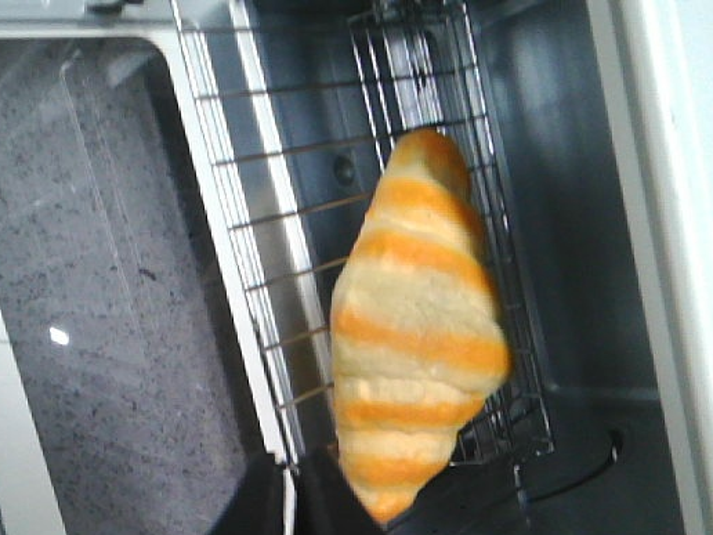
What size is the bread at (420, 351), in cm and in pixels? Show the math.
Actual span ≈ 13.7 cm
Edges: (410, 134), (427, 480)
Span in the image = sqrt((427 - 410)^2 + (480 - 134)^2) = 346 px
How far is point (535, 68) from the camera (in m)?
0.395
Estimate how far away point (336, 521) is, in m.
0.087
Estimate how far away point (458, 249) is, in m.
0.253
